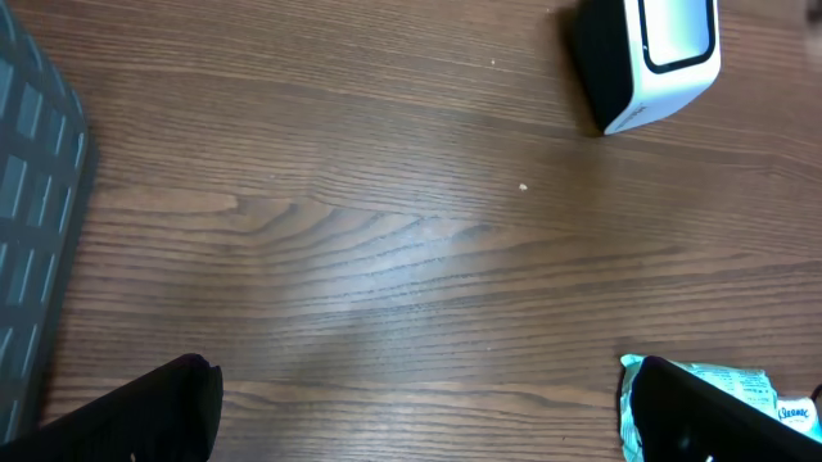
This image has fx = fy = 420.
Q1. How much space is there between your fingertips and the white barcode scanner, in millimetres? Answer in a sentence.
A1. The distance separating the white barcode scanner from the fingertips is 322 millimetres.

